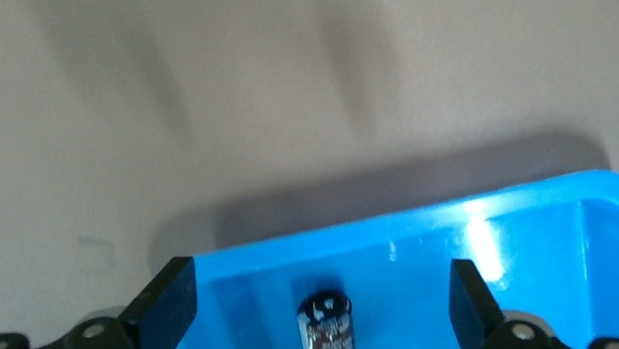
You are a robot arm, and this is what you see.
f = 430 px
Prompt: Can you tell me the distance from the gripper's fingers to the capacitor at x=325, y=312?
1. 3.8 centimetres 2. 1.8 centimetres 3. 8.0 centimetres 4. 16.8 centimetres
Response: 3

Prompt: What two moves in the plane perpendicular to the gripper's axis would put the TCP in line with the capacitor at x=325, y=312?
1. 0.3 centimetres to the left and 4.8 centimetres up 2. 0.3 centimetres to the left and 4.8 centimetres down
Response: 2

